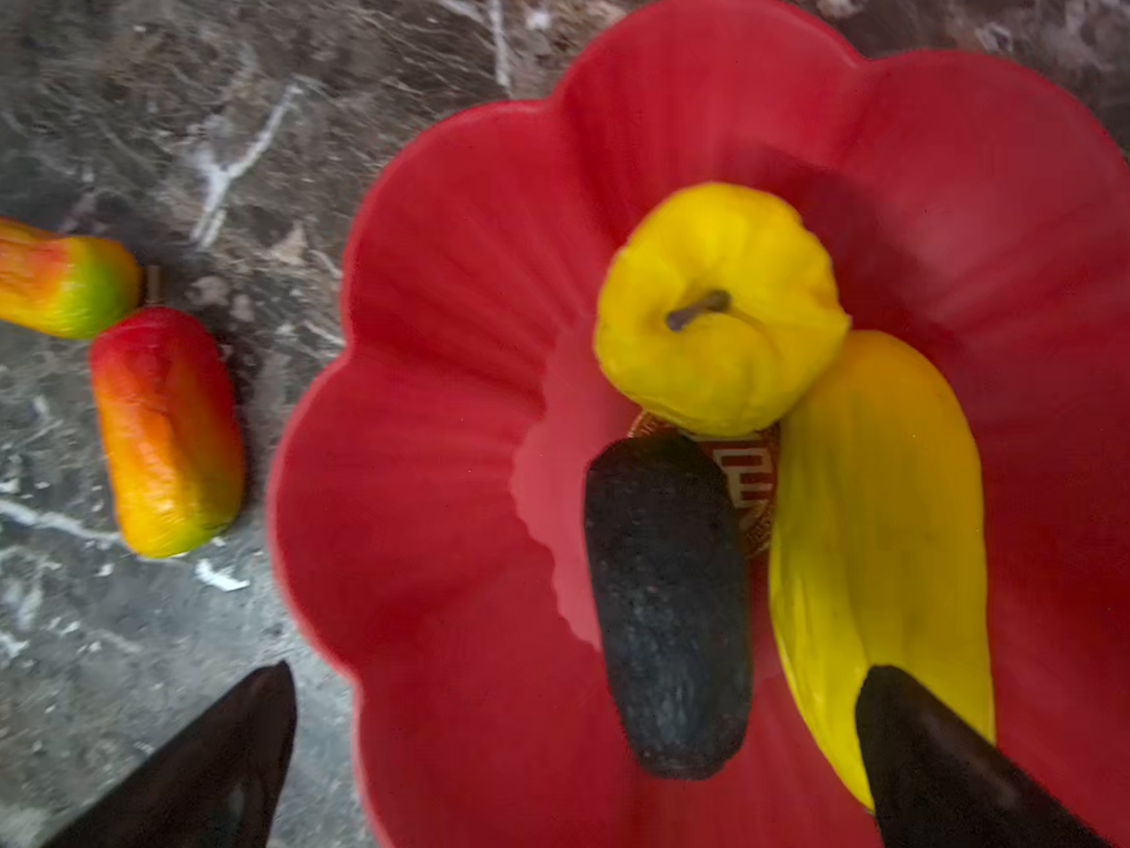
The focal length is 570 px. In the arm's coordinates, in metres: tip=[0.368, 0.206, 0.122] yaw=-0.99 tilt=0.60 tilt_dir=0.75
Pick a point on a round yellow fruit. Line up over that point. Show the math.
Round yellow fruit: pixel (721, 320)
Going straight down, the gripper lands at: (592, 592)
Offset right in the picture ~ 0.033 m
Offset up in the picture ~ 0.065 m
Picture right, in the arm's axes = (cos(yaw), sin(yaw)) = (cos(-0.99), sin(-0.99)) = (0.549, -0.836)
Picture up, in the arm's axes = (-sin(yaw), cos(yaw)) = (0.836, 0.549)
Move = offset right * picture right + offset up * picture up = 0.033 * (0.549, -0.836) + 0.065 * (0.836, 0.549) = (0.072, 0.008) m
New position = tip + move = (0.368, 0.206) + (0.072, 0.008) = (0.440, 0.214) m
Distance to move = sqrt(0.072**2 + 0.008**2) = 0.072 m
Lined up already (within 0.02 m)? 0.072 >= 0.02, so no
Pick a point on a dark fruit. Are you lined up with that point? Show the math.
Dark fruit: pixel (659, 513)
Going straight down, the gripper lands at: (592, 592)
Offset right in the picture ~ 0.018 m
Offset up in the picture ~ 0.020 m
Picture right, in the arm's axes = (cos(yaw), sin(yaw)) = (cos(-0.99), sin(-0.99)) = (0.549, -0.836)
Picture up, in the arm's axes = (-sin(yaw), cos(yaw)) = (0.836, 0.549)
Move = offset right * picture right + offset up * picture up = 0.018 * (0.549, -0.836) + 0.020 * (0.836, 0.549) = (0.027, -0.004) m
New position = tip + move = (0.368, 0.206) + (0.027, -0.004) = (0.395, 0.202) m
Distance to move = sqrt(0.027**2 + (-0.004)**2) = 0.027 m
Lined up (within 0.02 m)? 0.027 >= 0.02, so no
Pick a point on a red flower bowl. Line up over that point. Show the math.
Red flower bowl: pixel (950, 173)
Going straight down, the gripper lands at: (592, 592)
Offset right in the picture ~ 0.103 m
Offset up in the picture ~ 0.109 m
Picture right, in the arm's axes = (cos(yaw), sin(yaw)) = (cos(-0.99), sin(-0.99)) = (0.549, -0.836)
Picture up, in the arm's axes = (-sin(yaw), cos(yaw)) = (0.836, 0.549)
Move = offset right * picture right + offset up * picture up = 0.103 * (0.549, -0.836) + 0.109 * (0.836, 0.549) = (0.148, -0.026) m
New position = tip + move = (0.368, 0.206) + (0.148, -0.026) = (0.516, 0.180) m
Distance to move = sqrt(0.148**2 + (-0.026)**2) = 0.150 m
Lined up already (within 0.02 m)? 0.150 >= 0.02, so no
